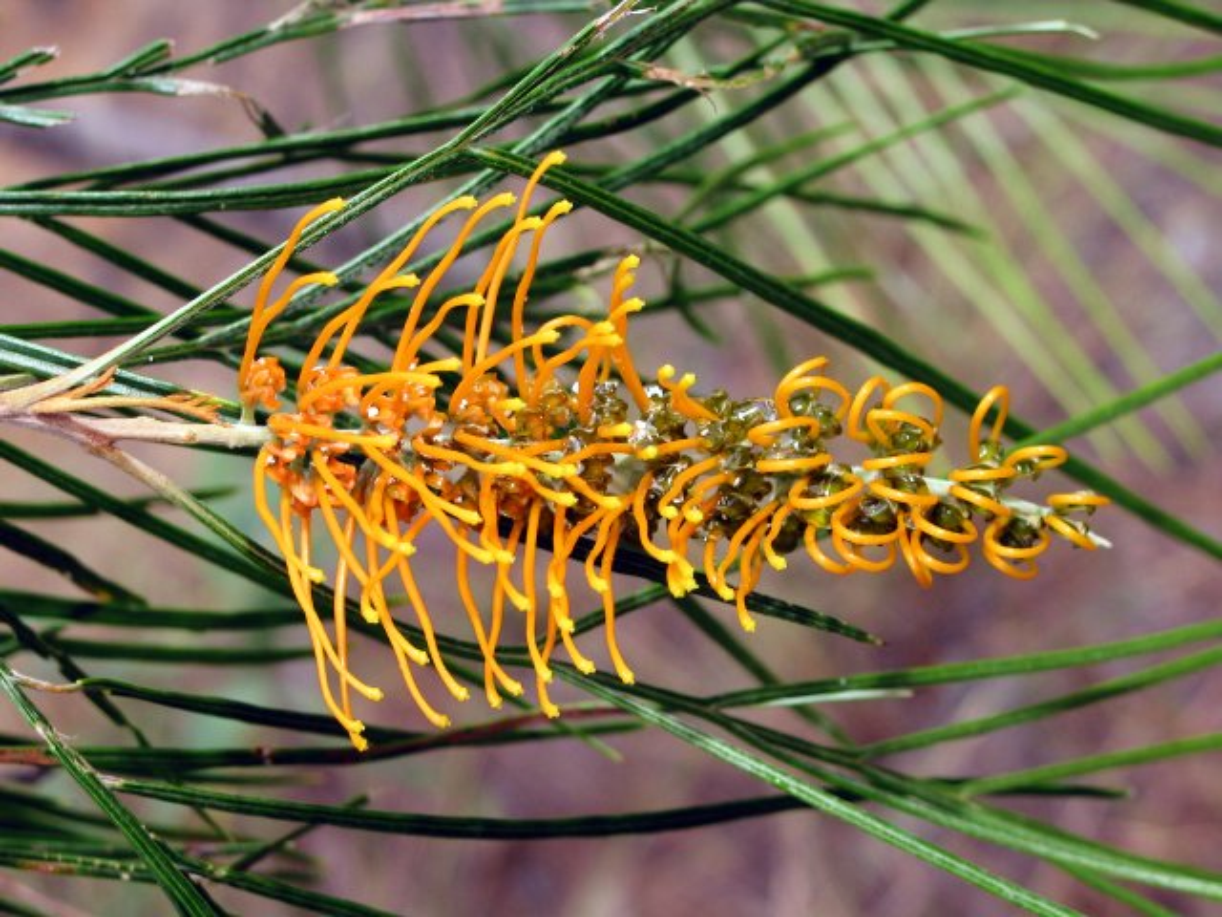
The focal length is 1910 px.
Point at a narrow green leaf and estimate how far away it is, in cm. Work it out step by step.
Position in the image: (461, 824)
Endpoints: (111, 784), (799, 807)
Size in pixels = √((799 − 111)² + (807 − 784)²) = 688 px
Physical size ≈ 9.5 cm
Distance = focal length × physical size ÷ size in pixels = 1910 × 9.5 ÷ 688 = 26.4 cm
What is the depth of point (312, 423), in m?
0.23
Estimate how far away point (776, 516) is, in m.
0.23
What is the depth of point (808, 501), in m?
0.23
